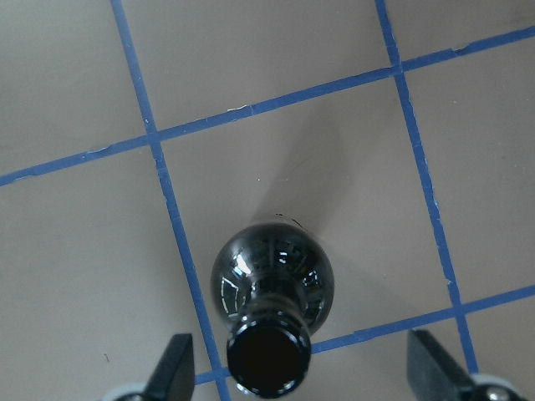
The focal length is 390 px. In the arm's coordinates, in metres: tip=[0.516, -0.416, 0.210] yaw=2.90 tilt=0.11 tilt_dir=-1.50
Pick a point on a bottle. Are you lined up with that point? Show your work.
Bottle: pixel (272, 273)
Going straight down, the gripper lands at: (298, 343)
Error right in the image ≈ -0.011 m
Error up in the image ≈ 0.023 m
Image right, in the arm's axes = (cos(yaw), sin(yaw)) = (cos(2.90), sin(2.90)) = (-0.971, 0.239)
Image up, in the arm's axes = (-sin(yaw), cos(yaw)) = (-0.239, -0.971)
Move = error right * image right + error up * image up = -0.011 * (-0.971, 0.239) + 0.023 * (-0.239, -0.971) = (0.005, -0.025) m
New position = tip + move = (0.516, -0.416) + (0.005, -0.025) = (0.521, -0.441) m
Distance to move = sqrt(0.005^2 + (-0.025)^2) = 0.025 m
Lined up (within 0.02 m)? 0.025 >= 0.02, so no
